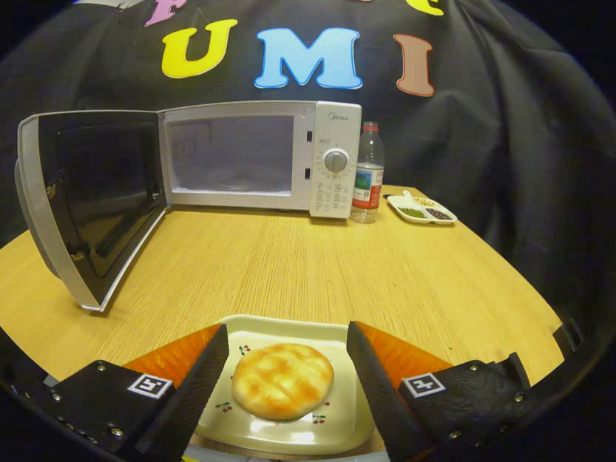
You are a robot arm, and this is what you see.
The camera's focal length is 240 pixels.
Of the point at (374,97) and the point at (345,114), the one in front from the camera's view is the point at (345,114).
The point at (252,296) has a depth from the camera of 27.6 centimetres.
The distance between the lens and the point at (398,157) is 73.3 centimetres.
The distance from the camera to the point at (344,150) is 38.4 centimetres.
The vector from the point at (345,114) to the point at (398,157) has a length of 45.6 centimetres.
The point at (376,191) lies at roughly 45.6 centimetres from the camera.
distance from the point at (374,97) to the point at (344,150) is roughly 44.9 centimetres
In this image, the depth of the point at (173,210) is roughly 47.5 centimetres.
